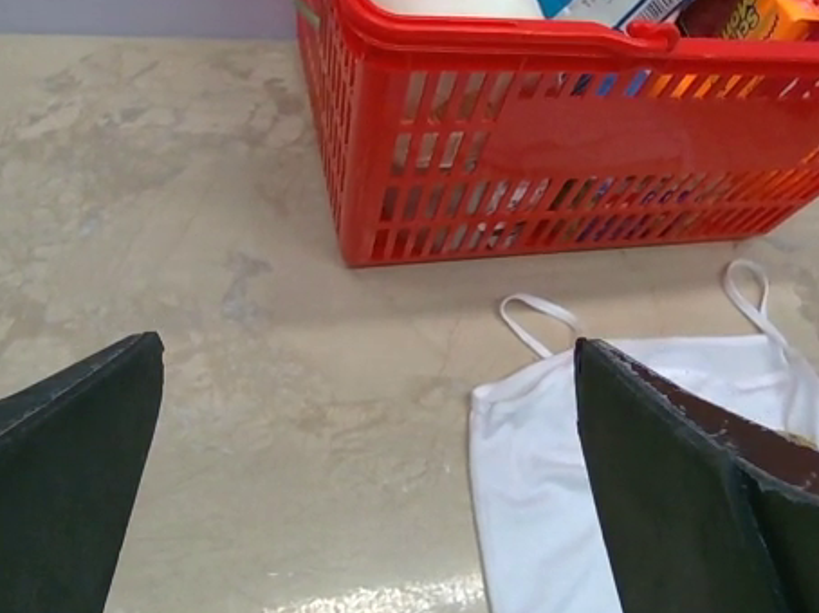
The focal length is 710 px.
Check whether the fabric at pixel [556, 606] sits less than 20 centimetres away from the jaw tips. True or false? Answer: false
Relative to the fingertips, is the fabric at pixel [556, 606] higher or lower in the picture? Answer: lower
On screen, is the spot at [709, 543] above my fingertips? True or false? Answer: false
